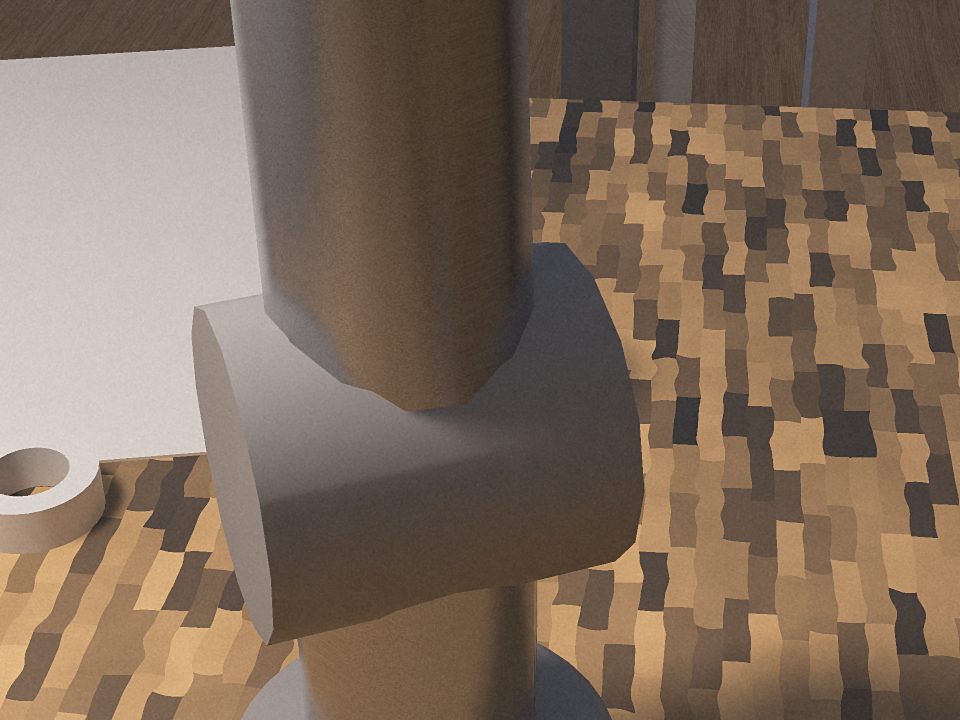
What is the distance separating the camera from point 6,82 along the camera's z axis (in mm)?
1037

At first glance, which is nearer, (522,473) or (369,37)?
(369,37)

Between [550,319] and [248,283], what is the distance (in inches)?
16.23

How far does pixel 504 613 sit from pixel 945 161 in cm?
54.9

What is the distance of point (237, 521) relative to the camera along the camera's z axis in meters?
0.46

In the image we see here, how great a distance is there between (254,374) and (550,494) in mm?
80

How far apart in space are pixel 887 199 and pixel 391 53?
1.854 ft

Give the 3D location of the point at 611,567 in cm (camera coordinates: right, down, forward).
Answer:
(4.9, 7.8, 65.0)

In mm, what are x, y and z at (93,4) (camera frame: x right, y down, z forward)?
(-794, -730, 3565)

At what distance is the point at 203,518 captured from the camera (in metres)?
0.68

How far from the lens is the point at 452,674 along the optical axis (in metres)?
0.47

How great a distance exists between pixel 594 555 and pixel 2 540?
293 mm

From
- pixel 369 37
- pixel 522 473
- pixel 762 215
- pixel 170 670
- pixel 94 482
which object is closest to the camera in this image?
pixel 369 37

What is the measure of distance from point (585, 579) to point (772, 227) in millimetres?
292

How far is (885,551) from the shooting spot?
2.149 feet

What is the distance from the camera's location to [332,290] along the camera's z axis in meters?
0.41

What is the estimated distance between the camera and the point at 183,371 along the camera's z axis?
766mm

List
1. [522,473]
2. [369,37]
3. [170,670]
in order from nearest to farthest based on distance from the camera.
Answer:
[369,37] → [522,473] → [170,670]

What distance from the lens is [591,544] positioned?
0.45 metres

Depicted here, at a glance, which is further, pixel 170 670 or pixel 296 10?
pixel 170 670

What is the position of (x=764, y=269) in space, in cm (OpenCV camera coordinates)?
(13.7, -4.4, 83.6)

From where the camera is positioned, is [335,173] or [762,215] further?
[762,215]

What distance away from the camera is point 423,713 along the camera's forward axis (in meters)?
0.48
